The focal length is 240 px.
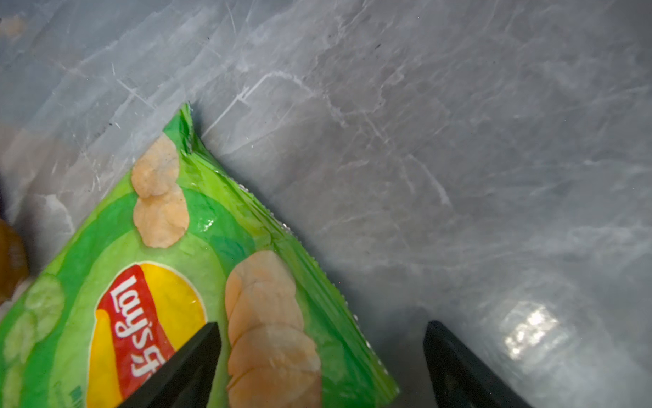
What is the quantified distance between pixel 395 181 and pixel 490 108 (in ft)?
0.166

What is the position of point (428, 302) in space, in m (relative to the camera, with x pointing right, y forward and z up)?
(0.043, 0.102, -0.038)

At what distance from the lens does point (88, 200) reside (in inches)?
6.60

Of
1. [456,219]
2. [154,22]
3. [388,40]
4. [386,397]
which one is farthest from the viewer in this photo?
[154,22]

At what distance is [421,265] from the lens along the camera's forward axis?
10.4 cm

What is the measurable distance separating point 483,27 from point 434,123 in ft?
0.158

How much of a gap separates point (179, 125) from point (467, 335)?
17.7 centimetres

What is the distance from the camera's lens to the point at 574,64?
0.327 feet

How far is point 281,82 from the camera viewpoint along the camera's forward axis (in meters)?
0.138

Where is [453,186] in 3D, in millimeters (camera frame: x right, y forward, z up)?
(56, 105, 7)

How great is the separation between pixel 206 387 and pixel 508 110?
0.519ft

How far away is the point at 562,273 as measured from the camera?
0.299 ft

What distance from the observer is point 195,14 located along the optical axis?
0.166 meters

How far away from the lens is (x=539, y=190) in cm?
9.7

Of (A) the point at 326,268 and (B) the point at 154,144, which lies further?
(B) the point at 154,144

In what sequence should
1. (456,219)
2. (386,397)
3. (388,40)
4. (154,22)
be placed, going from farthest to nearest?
(154,22) → (388,40) → (456,219) → (386,397)

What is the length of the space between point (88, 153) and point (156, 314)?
0.138 meters

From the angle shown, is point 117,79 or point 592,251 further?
point 117,79

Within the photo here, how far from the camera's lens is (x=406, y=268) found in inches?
4.16

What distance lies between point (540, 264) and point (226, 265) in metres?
0.136

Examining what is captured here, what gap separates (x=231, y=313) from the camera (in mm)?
113

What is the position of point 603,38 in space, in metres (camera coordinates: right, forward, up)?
(0.113, 0.098, 0.063)

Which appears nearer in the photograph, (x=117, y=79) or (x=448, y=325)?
(x=448, y=325)
